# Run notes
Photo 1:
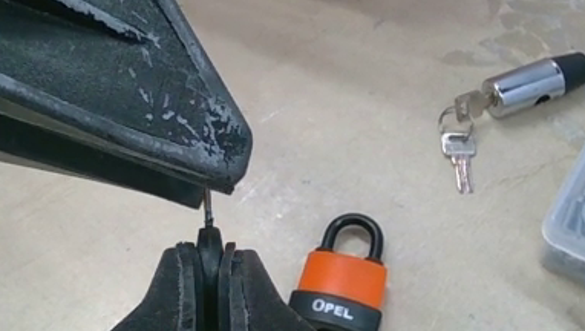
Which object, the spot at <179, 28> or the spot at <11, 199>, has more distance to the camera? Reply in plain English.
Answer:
Looking at the spot at <179, 28> and the spot at <11, 199>, the one further back is the spot at <11, 199>.
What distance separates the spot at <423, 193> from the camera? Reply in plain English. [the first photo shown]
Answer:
The camera is separated from the spot at <423, 193> by 0.391 m.
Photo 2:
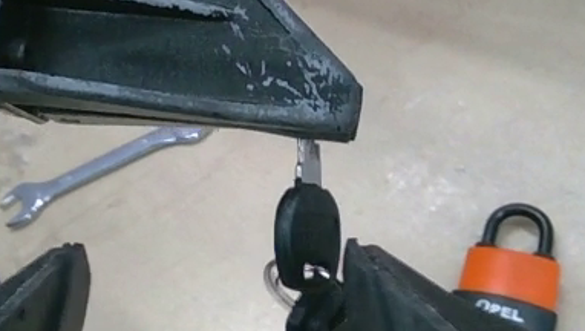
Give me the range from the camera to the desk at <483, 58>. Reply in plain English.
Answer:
From the viewpoint of this photo, the desk at <483, 58> is 0.415 m away.
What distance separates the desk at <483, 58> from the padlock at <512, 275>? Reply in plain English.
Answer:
The Euclidean distance from the desk at <483, 58> to the padlock at <512, 275> measures 0.151 m.
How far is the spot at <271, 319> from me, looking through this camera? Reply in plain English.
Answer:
Relative to the camera, the spot at <271, 319> sits at a depth of 0.368 m.
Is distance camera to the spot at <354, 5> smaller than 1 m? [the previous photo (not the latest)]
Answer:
yes
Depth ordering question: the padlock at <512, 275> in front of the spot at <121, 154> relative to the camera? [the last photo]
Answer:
yes
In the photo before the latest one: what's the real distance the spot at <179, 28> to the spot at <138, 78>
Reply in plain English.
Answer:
distance from the spot at <179, 28> to the spot at <138, 78> is roughly 0.015 m
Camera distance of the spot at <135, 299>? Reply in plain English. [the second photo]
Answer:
The distance from the camera to the spot at <135, 299> is 0.401 m.
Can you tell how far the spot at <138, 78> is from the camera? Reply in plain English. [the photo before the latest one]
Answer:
Along the camera's viewing axis, the spot at <138, 78> is 0.133 m out.
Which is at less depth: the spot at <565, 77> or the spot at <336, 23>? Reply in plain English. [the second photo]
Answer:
Of the two, the spot at <565, 77> and the spot at <336, 23>, the one nearest the camera is the spot at <565, 77>.
